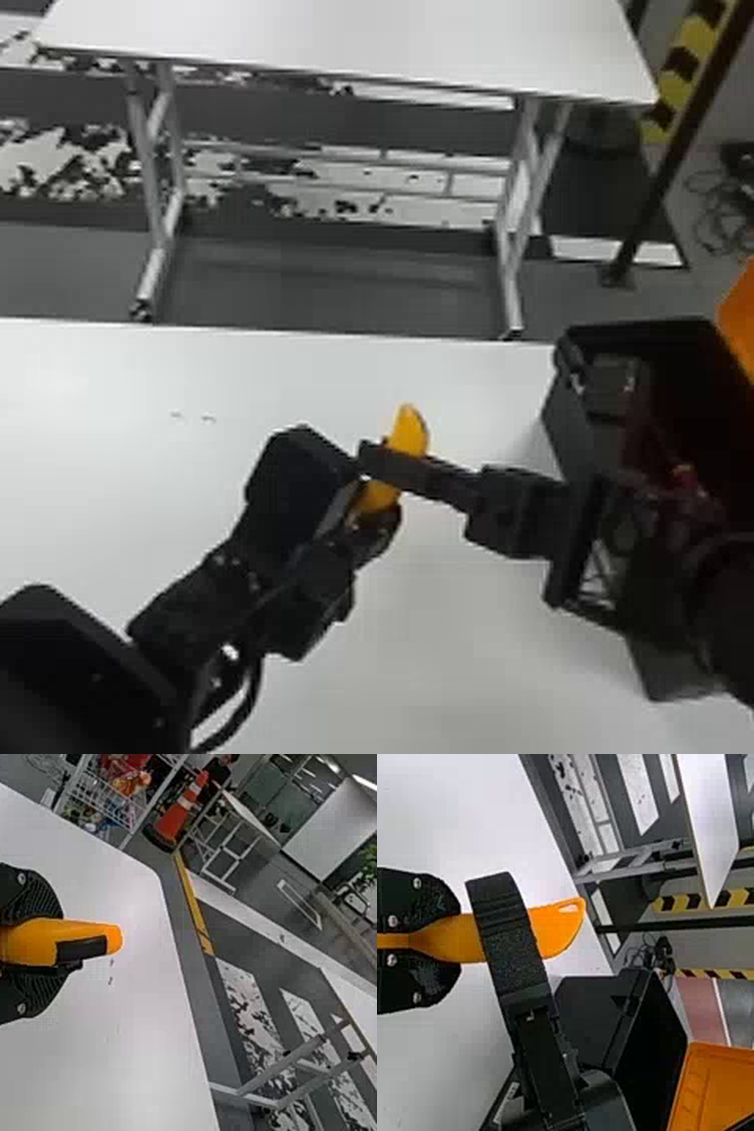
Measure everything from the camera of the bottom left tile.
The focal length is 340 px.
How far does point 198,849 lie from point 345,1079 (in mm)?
2844

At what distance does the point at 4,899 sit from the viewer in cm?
14.5

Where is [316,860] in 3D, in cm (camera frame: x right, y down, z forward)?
(263.7, -170.9, 718.2)

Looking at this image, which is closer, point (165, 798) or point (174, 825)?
point (174, 825)

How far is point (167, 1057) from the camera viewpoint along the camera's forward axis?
0.42 metres

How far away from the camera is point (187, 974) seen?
2.08 meters

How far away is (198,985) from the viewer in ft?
6.79

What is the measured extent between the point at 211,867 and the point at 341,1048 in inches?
91.10

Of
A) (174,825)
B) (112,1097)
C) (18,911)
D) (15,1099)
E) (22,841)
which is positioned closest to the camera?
(18,911)

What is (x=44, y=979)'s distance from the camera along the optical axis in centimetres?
16.6

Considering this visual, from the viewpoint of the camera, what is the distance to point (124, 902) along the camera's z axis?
2.069 feet

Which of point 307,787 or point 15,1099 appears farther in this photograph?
point 307,787

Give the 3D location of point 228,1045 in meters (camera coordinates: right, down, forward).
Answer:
(0.211, 0.550, 1.836)

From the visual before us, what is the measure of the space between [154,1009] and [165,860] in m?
2.96

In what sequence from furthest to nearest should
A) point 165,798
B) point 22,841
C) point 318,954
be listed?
point 318,954, point 165,798, point 22,841

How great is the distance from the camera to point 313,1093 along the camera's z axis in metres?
2.03

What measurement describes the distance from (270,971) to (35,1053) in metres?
2.77

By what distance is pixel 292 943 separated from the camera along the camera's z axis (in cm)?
405.0

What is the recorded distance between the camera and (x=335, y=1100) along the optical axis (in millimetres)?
2156

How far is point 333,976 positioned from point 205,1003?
0.89 metres

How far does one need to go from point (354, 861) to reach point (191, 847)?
4.61 m

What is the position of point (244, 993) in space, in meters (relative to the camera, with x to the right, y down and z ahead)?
(0.378, 0.349, 2.361)

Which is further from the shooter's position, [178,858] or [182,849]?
[182,849]
